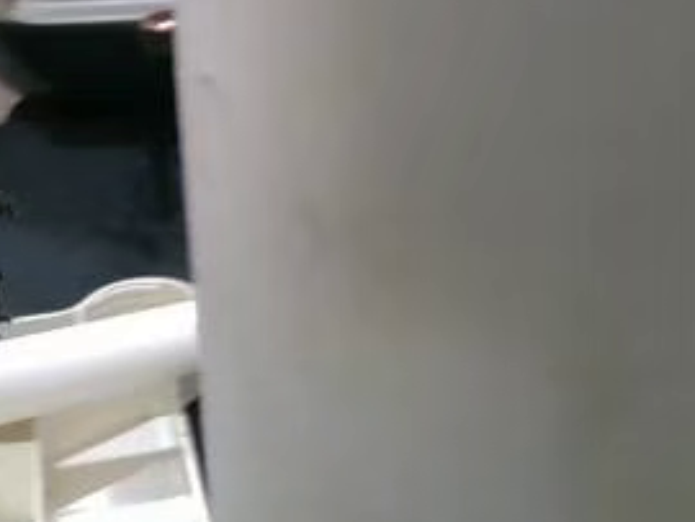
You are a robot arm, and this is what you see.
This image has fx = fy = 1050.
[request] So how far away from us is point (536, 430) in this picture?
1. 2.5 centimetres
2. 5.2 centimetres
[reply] 2. 5.2 centimetres
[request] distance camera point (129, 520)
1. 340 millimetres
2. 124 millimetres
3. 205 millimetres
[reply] 1. 340 millimetres
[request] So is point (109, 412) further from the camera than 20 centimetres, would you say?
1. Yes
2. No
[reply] 1. Yes
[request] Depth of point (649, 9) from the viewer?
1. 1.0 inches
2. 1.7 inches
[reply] 2. 1.7 inches
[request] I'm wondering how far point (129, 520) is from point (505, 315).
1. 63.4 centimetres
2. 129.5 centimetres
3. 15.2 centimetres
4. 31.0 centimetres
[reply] 4. 31.0 centimetres
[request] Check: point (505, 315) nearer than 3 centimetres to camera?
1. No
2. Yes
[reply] 1. No
